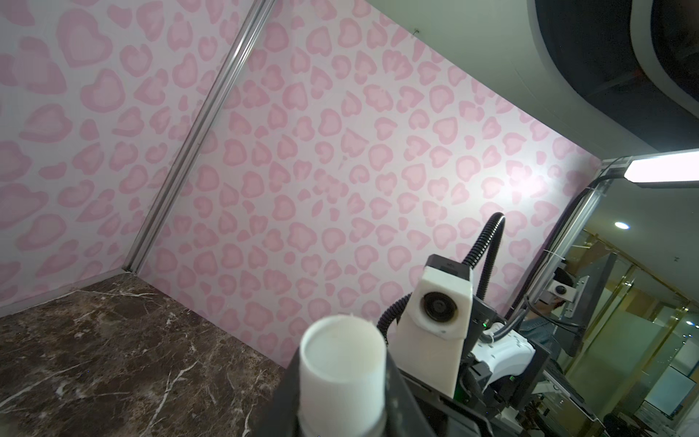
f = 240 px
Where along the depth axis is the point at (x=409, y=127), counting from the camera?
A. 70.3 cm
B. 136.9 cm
A
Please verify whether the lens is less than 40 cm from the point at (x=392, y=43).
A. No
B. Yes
A
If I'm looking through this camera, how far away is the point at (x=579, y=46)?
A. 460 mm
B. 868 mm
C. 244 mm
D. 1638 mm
D
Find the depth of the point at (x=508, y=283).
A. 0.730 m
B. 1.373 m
A
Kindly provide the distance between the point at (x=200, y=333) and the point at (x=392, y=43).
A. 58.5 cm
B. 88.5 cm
B
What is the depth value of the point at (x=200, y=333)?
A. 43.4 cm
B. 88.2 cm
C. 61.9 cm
C
